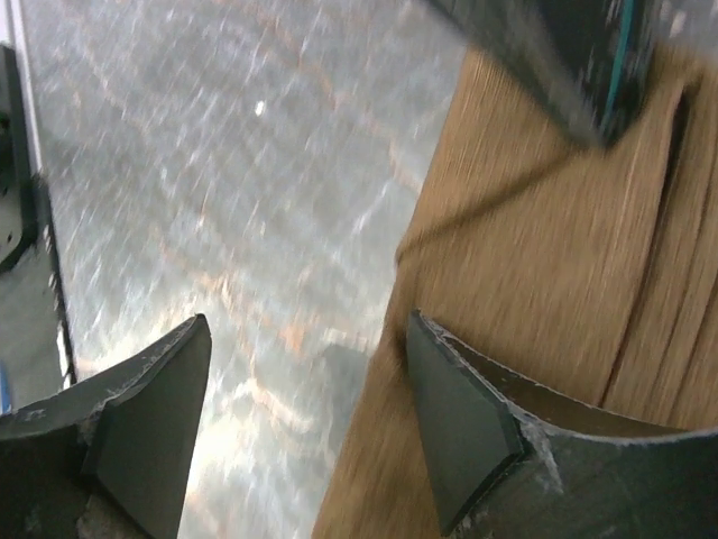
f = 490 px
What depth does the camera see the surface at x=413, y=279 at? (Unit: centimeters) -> 15.5 cm
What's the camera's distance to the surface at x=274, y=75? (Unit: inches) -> 8.5 in
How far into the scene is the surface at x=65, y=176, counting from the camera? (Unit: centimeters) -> 29.0 cm
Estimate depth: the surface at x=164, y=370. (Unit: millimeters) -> 98 mm
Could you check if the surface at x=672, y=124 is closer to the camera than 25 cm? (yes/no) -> yes
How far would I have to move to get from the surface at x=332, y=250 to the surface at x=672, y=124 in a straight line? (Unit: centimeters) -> 10.7 cm
